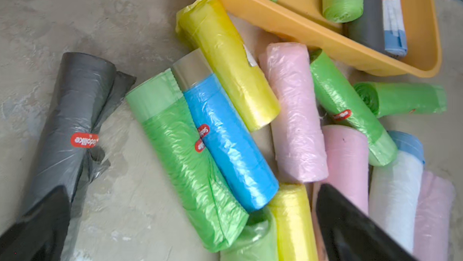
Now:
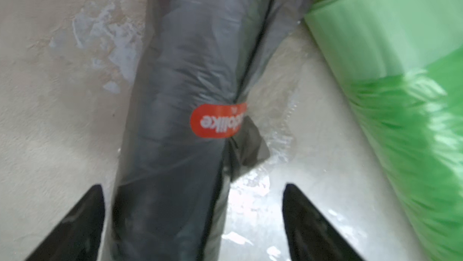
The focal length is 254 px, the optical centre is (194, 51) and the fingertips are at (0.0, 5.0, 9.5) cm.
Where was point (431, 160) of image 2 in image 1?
[166, 149]
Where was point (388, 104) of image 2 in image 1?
[151, 130]
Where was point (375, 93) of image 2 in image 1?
[147, 126]
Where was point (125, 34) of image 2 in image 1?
[35, 111]
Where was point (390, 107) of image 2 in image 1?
[152, 131]
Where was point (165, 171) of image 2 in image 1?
[55, 165]
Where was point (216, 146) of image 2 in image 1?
[81, 152]
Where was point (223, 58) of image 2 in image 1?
[87, 114]
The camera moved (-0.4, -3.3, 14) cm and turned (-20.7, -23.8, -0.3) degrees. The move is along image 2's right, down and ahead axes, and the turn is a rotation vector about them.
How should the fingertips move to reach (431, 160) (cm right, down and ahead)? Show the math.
Match in image 1: (166, 149)
Lens distortion: small
With the camera's turn undone = (166, 149) rotated by (20.7, 23.8, 0.3) degrees = (273, 54)
Parallax in x = 273 - 431 = -158 px
Pixels from centre = 273 - 194 = 79 px
Depth = (focal length * move right - pixels from centre * move ahead) / parallax = (254 * (-0.4) - 79 * 14) / (-158) = (-101.6 - 1106) / (-158) = -1207.6 / (-158) = 7.6 cm
Right of the camera: about 7.1 cm
Down from the camera: about 3.1 cm
Offset = (right, down, depth) - fingertips = (7.1, 3.1, 7.6) - (0.0, 5.0, 9.5) = (7.1, -1.9, -1.9) cm
Between the fingers? no
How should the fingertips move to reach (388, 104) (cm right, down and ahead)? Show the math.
Match in image 1: (151, 130)
Lens distortion: small
With the camera's turn undone = (151, 130) rotated by (20.7, 23.8, 0.3) degrees = (259, 35)
Parallax in x = 259 - 388 = -129 px
Pixels from centre = 259 - 194 = 65 px
Depth = (focal length * move right - pixels from centre * move ahead) / parallax = (254 * (-0.4) - 65 * 14) / (-129) = (-101.6 - 910) / (-129) = -1011.6 / (-129) = 7.8 cm
Right of the camera = (x - centre x) * depth / focal length = (388 - 194) * 7.8 / 254 = 6.0 cm
Down from the camera = (y - centre y) * depth / focal length = (104 - 51) * 7.8 / 254 = 1.6 cm
Offset = (right, down, depth) - fingertips = (6.0, 1.6, 7.8) - (0.0, 5.0, 9.5) = (6.0, -3.4, -1.7) cm
Between the fingers? no
